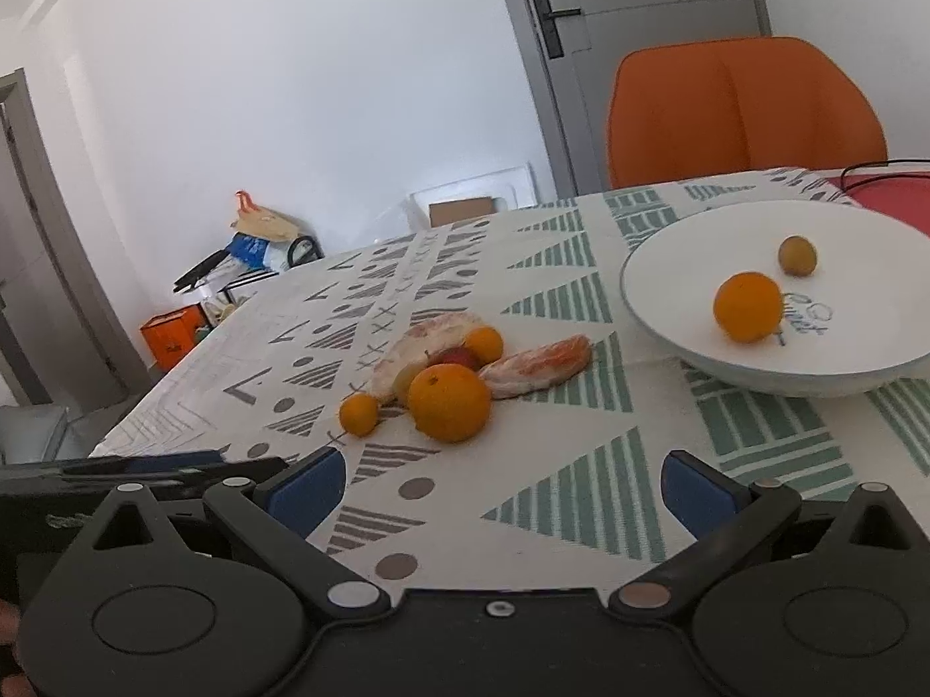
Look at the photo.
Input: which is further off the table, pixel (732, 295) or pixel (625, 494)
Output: Pixel (732, 295)
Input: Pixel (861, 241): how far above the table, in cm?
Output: ~2.4 centimeters
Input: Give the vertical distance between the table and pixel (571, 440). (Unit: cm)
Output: ~0.0 centimeters
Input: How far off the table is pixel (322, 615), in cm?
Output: ~11.7 centimeters
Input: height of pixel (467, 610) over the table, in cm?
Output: ~11.2 centimeters
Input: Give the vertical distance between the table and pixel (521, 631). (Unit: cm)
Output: ~11.1 centimeters
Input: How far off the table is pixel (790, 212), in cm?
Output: ~3.1 centimeters
